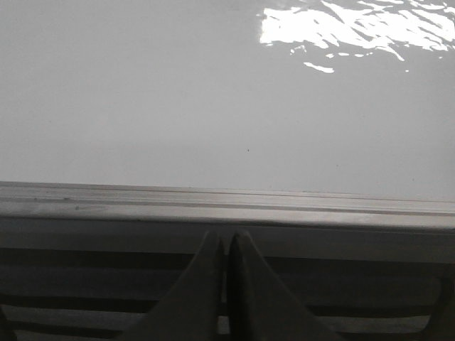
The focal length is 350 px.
<question>Robot self-check: advance 5.7 cm in gripper direction; still short of the board seen at (213, 107)?</question>
<answer>Yes</answer>
<question>teleop check: sideways distance from claw to the board seen at (213, 107) (centimeters)? Use a full sentence.</question>
<answer>Seen from the wrist camera, the board seen at (213, 107) is offset from the fingertips by 0.7 cm to the left.</answer>
<question>In the hand cam, gripper up or down to aim squarely at the board seen at (213, 107)? Use a full sentence.</question>
<answer>To point straight at the board seen at (213, 107), the robot's hand shifts in its camera picture up.</answer>
